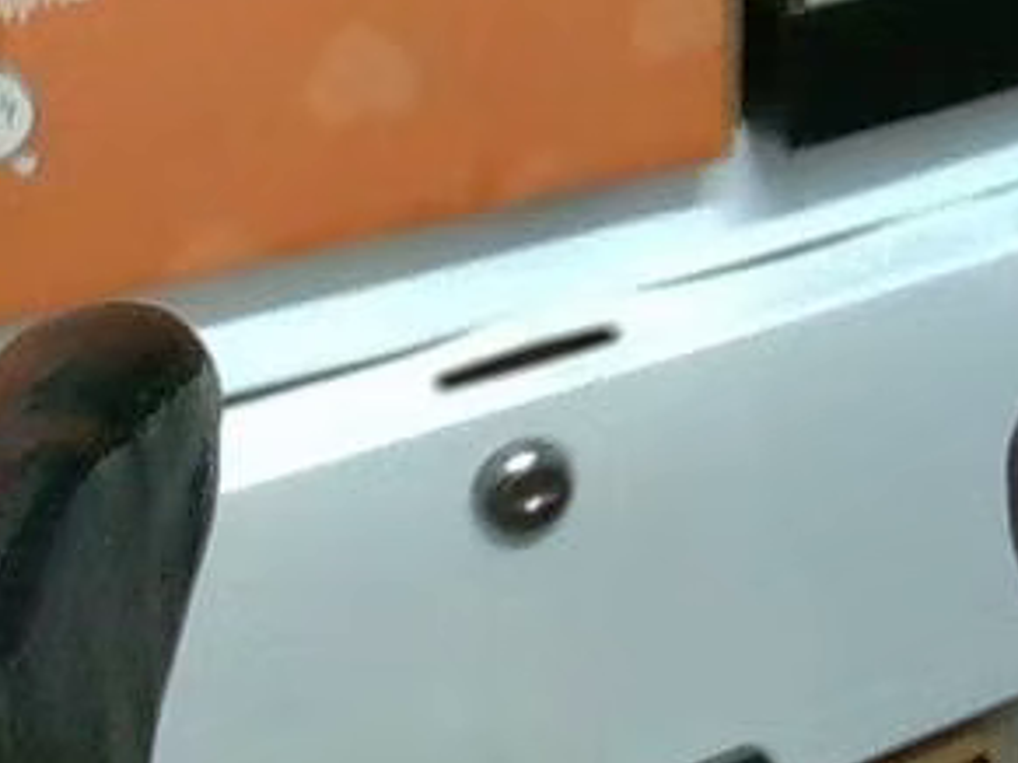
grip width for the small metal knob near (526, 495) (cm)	2.4
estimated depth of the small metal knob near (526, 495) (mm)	311
